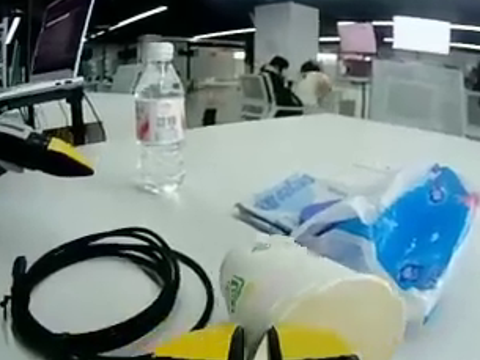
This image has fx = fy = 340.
<question>Teleop here, how wide is the bottle at [158, 91] so I can set the jaws?
[A] 0.005 m
[B] 0.026 m
[C] 0.057 m
[D] 0.012 m</question>
<answer>[C]</answer>
<question>whats closer to the camera the bottle at [158, 91] or the white paper cup
[A] the bottle
[B] the white paper cup</question>
<answer>[B]</answer>
<question>How far is the bottle at [158, 91] located from the white paper cup at [276, 282]?
[A] 0.425 m
[B] 0.895 m
[C] 0.617 m
[D] 0.293 m</question>
<answer>[D]</answer>
